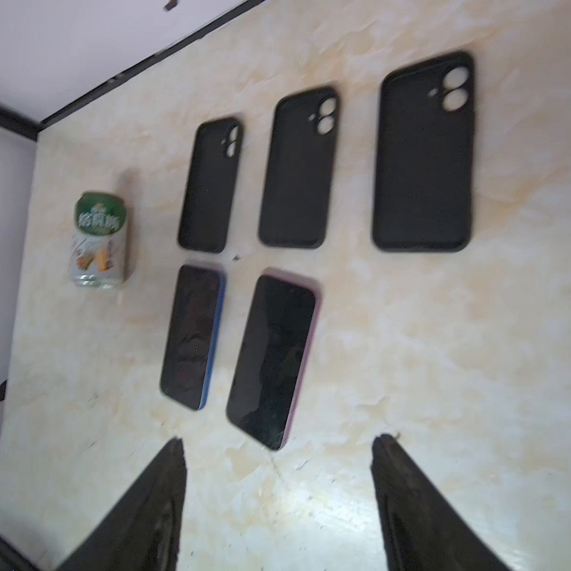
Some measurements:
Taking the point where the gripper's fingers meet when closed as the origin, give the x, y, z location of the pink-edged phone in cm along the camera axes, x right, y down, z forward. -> (0.6, -1.7, 21.2)
